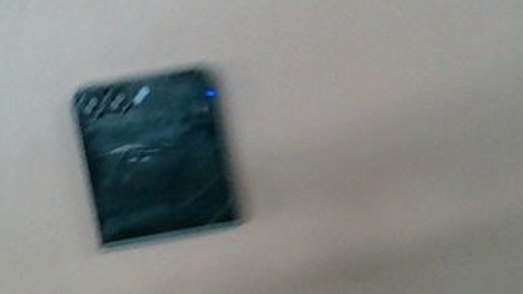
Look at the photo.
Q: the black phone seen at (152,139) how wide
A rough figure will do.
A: 3 in.
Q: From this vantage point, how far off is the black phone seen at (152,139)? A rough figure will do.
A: 13 in.
